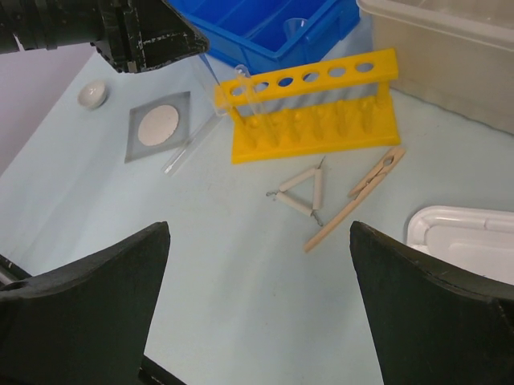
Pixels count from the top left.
Prompt: What length does the yellow holed rack have?
Response: close to 0.214 meters

Prompt: How much is the width of the yellow holed rack?
Response: 0.111 meters wide.

Prompt: Which is farther out, the blue divided bin or the yellow holed rack?
Response: The blue divided bin, I'd say.

Prompt: Measure the straight-line distance from the yellow holed rack seen at x=341, y=124 to the blue divided bin seen at x=243, y=30.
Response: That's roughly 0.290 meters.

